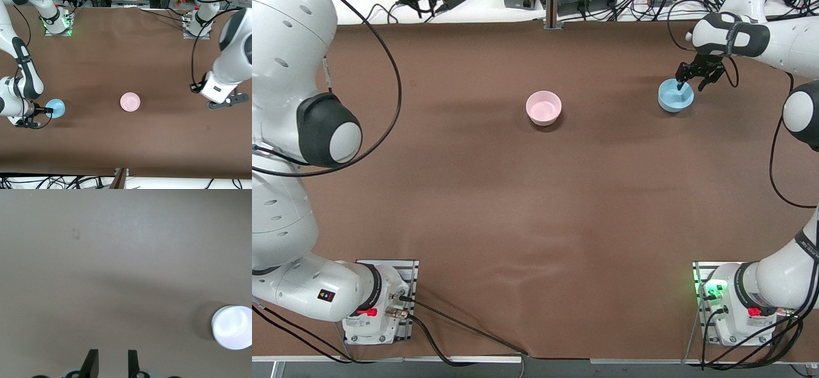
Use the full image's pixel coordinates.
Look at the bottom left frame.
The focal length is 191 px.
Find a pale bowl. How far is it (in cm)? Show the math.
Position in the image: (236, 327)
Edge pixels: (236, 306), (236, 349)
Size in the image = 349 - 306 = 43 px
Actual size ≈ 11.8 cm
Depth = focal length · actual size / size in the image = 191 · 11.8 / 43 = 52.4 cm
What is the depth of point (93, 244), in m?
0.53
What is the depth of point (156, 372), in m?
0.59
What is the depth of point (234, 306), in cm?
48.1
